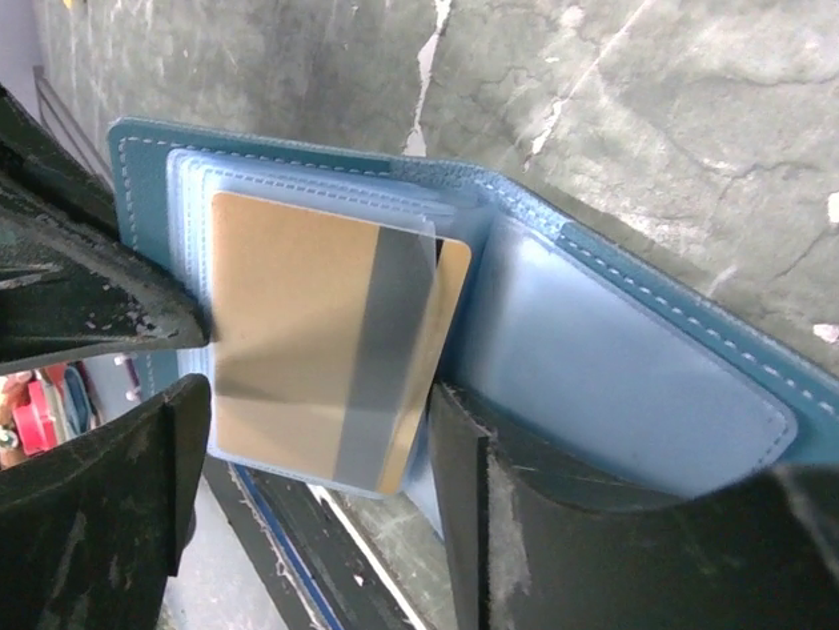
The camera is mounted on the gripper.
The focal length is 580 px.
> Looking at the image, how far left or right of the fingertips is the blue card holder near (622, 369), in millimeters?
right by 56 mm
